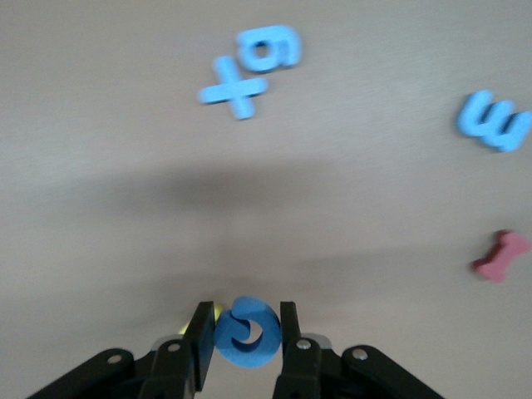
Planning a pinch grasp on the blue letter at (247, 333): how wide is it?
approximately 3.3 cm
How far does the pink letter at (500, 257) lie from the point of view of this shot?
approximately 19.7 cm
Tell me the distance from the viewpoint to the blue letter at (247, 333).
approximately 15.2 cm
